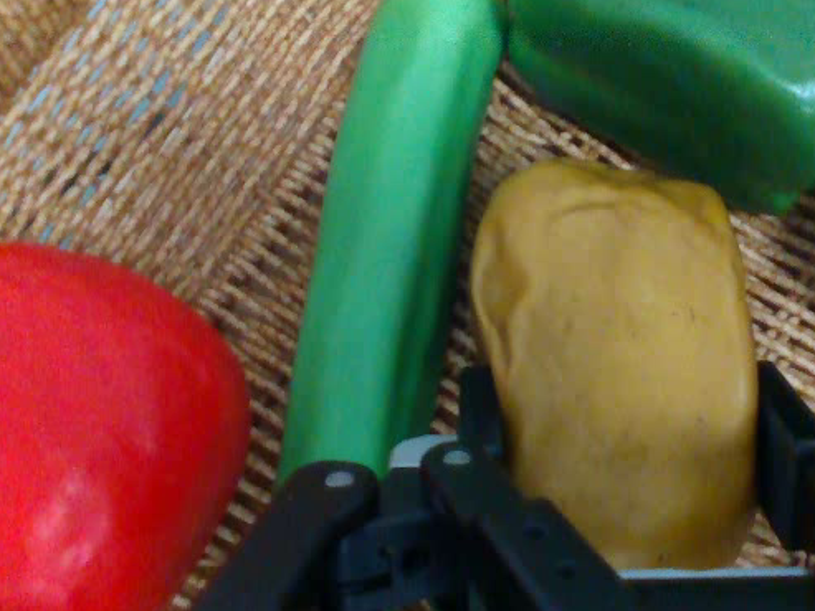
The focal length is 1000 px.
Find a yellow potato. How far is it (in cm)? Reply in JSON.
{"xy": [612, 321], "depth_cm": 17.3}
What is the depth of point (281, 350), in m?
0.234
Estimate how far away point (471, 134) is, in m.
0.227
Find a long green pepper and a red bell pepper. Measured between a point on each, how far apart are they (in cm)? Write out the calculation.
Long green pepper: at (399, 220), depth ≈ 20.8 cm
Red bell pepper: at (68, 449), depth ≈ 16.3 cm
Offset across the image ≈ 6.5 cm
Depth offset = 20.8 - 16.3 = 4.5 cm
Distance = √(offset across the image² + depth offset²) = √(6.5² + 4.5²) = 7.9 cm
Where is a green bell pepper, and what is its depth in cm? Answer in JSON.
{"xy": [719, 20], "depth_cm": 18.8}
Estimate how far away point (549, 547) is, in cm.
11.4
